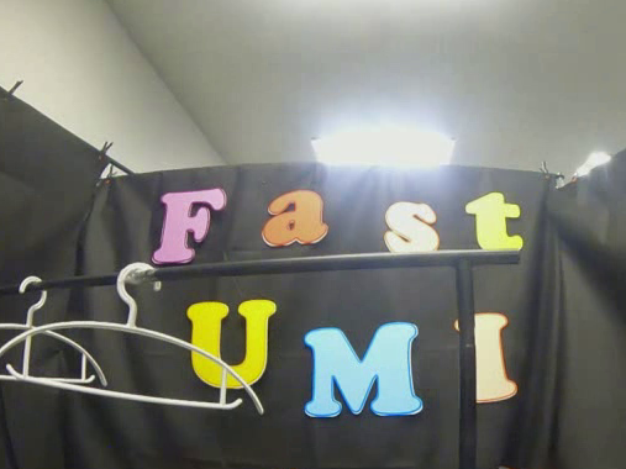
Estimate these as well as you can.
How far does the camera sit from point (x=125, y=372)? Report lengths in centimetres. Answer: 114.9
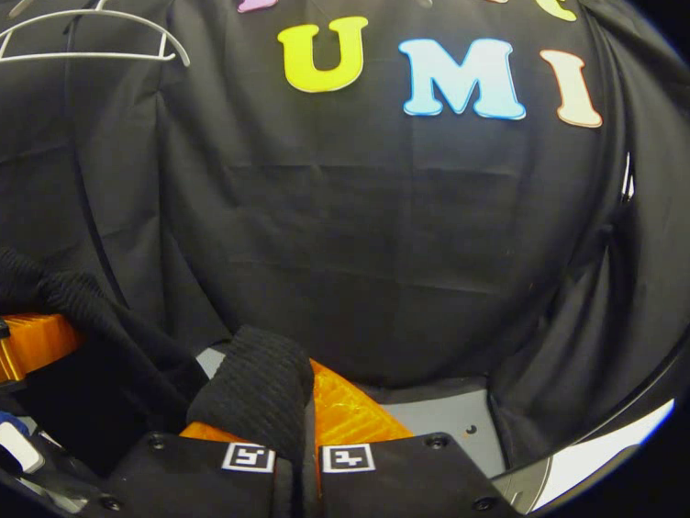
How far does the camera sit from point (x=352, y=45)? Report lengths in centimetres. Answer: 66.3
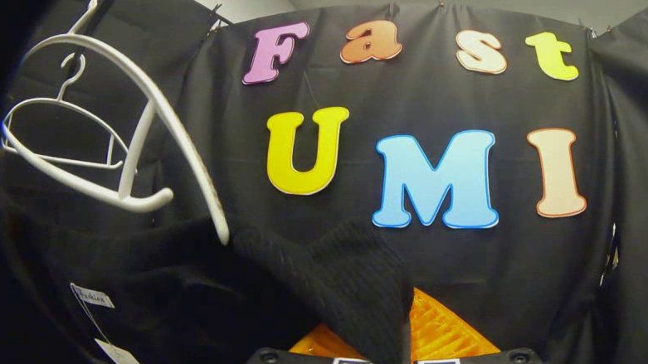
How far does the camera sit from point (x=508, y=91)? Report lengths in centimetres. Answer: 62.3
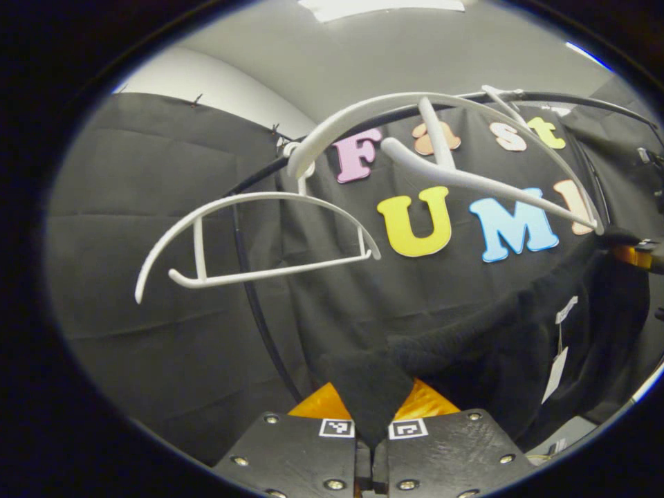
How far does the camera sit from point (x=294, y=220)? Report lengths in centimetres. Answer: 106.8
